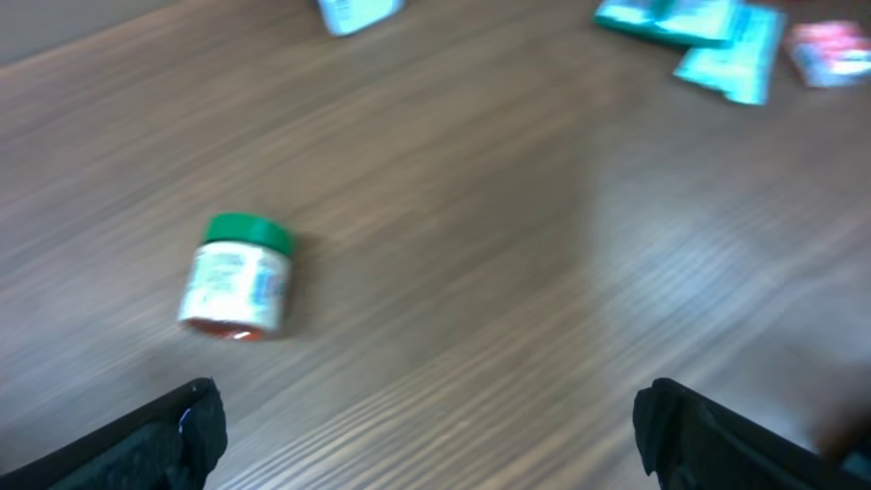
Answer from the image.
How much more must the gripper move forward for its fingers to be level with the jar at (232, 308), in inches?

About 7.1 in.

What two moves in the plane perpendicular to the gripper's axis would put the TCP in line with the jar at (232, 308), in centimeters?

Left: 14.0 cm, down: 9.9 cm.

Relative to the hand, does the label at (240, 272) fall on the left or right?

Left.

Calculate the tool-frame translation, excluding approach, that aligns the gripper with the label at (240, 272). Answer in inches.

Left: 5.4 in, down: 3.2 in.

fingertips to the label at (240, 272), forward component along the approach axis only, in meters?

About 0.200 m.

